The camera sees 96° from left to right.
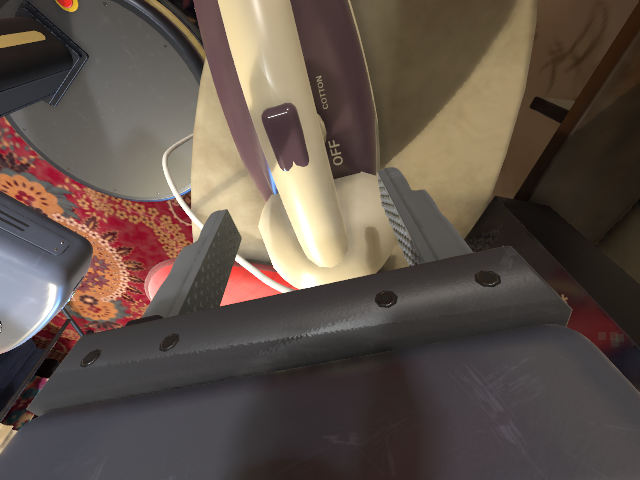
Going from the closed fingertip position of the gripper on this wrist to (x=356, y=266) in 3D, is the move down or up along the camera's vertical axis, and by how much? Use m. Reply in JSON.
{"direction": "down", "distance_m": 0.036}

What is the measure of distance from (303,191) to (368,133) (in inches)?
3.58

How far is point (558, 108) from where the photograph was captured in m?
0.340

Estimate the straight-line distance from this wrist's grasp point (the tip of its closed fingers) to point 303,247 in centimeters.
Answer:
3.3

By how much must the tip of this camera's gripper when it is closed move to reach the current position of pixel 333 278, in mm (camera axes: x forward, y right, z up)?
(44, 17, -44)

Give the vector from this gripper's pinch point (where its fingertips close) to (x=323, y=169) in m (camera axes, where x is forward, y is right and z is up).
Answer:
(-0.010, 0.010, 0.017)

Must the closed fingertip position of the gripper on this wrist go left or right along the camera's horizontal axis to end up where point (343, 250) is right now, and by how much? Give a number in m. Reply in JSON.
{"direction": "right", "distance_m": 0.023}

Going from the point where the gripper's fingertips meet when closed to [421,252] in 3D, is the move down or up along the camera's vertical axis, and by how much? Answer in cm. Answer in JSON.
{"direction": "down", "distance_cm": 2.2}

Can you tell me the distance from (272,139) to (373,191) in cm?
10.2

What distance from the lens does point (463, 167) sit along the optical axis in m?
0.291

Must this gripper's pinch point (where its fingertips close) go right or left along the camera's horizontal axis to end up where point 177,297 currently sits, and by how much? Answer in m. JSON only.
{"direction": "left", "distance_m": 0.042}

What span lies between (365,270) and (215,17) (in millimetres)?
170

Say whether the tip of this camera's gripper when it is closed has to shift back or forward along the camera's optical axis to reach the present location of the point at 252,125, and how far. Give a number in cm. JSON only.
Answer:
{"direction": "forward", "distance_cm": 3.3}

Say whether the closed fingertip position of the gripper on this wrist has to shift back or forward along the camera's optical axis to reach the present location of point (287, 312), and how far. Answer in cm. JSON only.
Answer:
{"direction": "back", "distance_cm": 8.9}

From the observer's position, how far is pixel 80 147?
2.783 ft

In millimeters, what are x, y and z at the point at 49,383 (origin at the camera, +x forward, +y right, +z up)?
(67, -62, -33)

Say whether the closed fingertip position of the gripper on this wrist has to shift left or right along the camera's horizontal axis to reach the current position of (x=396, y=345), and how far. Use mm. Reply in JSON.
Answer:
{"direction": "right", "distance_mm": 22}

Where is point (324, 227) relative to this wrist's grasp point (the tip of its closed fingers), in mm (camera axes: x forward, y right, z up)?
(6, 10, -11)

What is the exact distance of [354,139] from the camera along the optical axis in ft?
0.648

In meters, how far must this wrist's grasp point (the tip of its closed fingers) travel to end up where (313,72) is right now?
0.082
